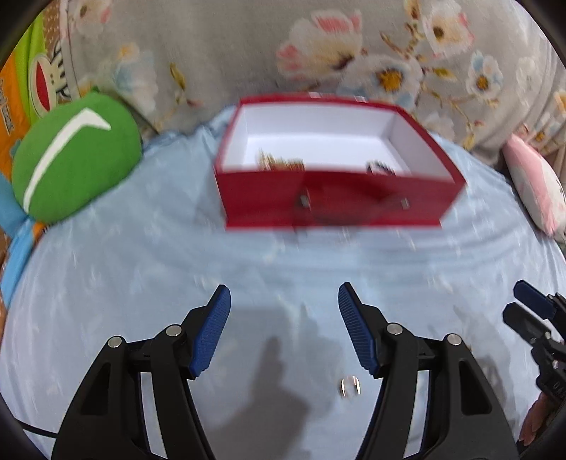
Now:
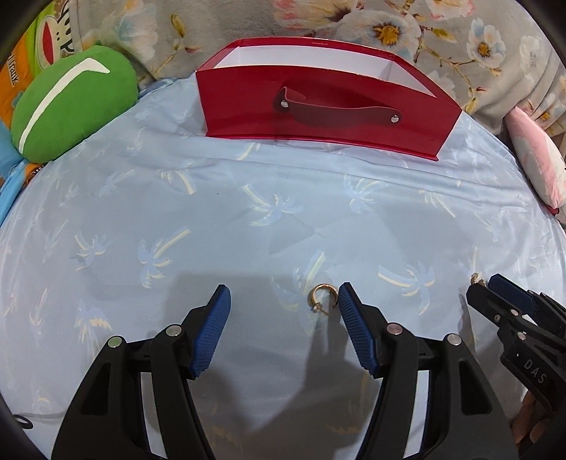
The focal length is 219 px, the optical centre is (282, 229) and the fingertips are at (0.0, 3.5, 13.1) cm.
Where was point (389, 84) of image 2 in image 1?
[400, 177]
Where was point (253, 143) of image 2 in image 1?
[276, 242]
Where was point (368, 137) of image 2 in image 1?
[379, 219]
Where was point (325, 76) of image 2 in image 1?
[343, 178]
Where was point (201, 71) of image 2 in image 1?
[220, 174]
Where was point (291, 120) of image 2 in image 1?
[309, 214]
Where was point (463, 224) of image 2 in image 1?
[460, 298]
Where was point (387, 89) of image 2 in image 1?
[399, 180]
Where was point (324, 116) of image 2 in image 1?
[341, 213]
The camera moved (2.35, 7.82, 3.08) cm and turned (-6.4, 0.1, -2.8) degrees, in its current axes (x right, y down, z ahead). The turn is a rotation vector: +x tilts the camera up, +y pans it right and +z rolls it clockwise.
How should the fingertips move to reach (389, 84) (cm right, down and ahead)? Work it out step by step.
In image 1: (400, 177)
Lens distortion: too large to triangulate
Depth ≈ 17.3 cm
Right of the camera ≈ 11.2 cm
Down from the camera ≈ -15.3 cm
Offset = (right, down, depth) - fingertips = (11.2, -15.3, 17.3) - (0.0, 3.5, 13.1) = (11.2, -18.8, 4.2) cm
Between the fingers? no
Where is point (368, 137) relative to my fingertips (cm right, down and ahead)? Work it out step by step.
In image 1: (379, 219)
Lens distortion: too large to triangulate
Depth ≈ 23.7 cm
Right of the camera ≈ 10.5 cm
Down from the camera ≈ -11.3 cm
Offset = (right, down, depth) - fingertips = (10.5, -11.3, 23.7) - (0.0, 3.5, 13.1) = (10.5, -14.8, 10.6) cm
Between the fingers? no
